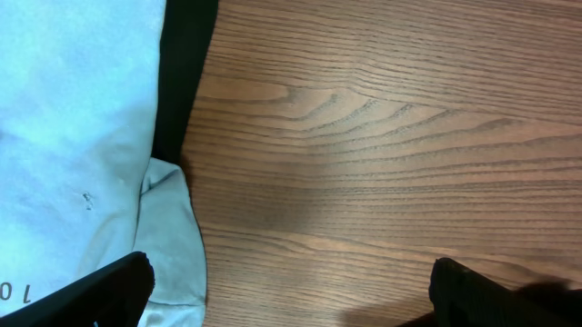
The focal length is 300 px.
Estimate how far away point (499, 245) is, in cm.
25.8
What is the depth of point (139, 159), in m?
0.22
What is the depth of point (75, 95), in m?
0.22
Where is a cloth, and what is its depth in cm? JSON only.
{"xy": [95, 200], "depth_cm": 21.9}
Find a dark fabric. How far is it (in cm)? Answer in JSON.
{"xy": [191, 14], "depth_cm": 21.5}
